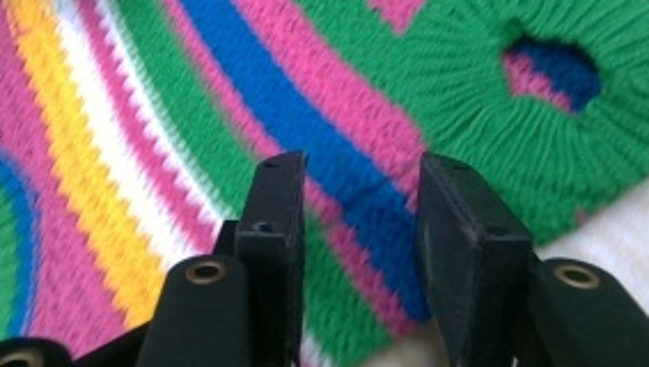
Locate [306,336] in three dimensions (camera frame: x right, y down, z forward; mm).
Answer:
(-4, 33, 109)

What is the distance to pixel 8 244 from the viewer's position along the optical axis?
0.429ft

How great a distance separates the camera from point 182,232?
121 mm

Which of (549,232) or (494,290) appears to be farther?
(549,232)

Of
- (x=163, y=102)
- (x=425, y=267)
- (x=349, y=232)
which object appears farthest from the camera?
(x=163, y=102)

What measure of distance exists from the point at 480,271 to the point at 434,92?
0.060 m

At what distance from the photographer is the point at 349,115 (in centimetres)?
12.1

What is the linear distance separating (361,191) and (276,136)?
26 mm

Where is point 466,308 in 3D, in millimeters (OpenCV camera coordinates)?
(20, 18, 72)

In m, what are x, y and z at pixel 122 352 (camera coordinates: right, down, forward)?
(-0.026, 0.021, 0.063)

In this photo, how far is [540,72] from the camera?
0.122 metres

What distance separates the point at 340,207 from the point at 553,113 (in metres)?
0.053

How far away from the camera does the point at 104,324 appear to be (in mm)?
117

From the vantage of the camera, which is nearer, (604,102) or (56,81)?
(604,102)

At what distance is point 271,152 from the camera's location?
12.3 centimetres

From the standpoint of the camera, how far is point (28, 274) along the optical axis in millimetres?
127

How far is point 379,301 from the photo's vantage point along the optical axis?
0.353 feet

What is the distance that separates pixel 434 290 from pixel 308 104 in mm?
60

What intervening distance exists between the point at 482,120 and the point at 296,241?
63 mm

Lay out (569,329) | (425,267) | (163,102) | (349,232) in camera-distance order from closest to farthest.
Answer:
1. (569,329)
2. (425,267)
3. (349,232)
4. (163,102)

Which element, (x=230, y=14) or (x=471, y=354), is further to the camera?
(x=230, y=14)

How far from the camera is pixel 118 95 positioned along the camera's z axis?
139mm

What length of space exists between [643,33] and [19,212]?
0.159 m
